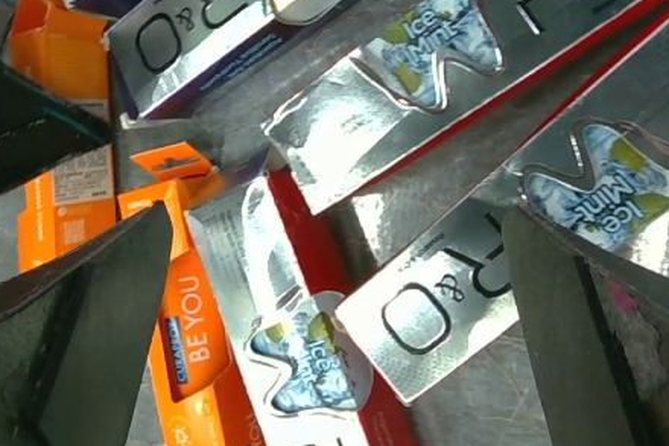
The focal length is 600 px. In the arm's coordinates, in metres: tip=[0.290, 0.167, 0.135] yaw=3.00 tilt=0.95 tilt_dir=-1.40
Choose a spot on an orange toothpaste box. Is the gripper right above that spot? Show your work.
Orange toothpaste box: pixel (53, 40)
Going straight down, the gripper lands at: (447, 188)
Gap right in the image ≈ -0.195 m
Gap up in the image ≈ 0.073 m
Image right, in the arm's axes = (cos(yaw), sin(yaw)) = (cos(3.00), sin(3.00)) = (-0.990, 0.141)
Image up, in the arm's axes = (-sin(yaw), cos(yaw)) = (-0.141, -0.990)
Move = gap right · image right + gap up · image up = -0.195 · (-0.990, 0.141) + 0.073 · (-0.141, -0.990) = (0.183, -0.100) m
Target = tip + move = (0.290, 0.167) + (0.183, -0.100) = (0.473, 0.067) m
Length of the move = √(0.183² + (-0.100)²) = 0.209 m
Lined up (within 0.02 m)? 0.209 ≥ 0.02, so no
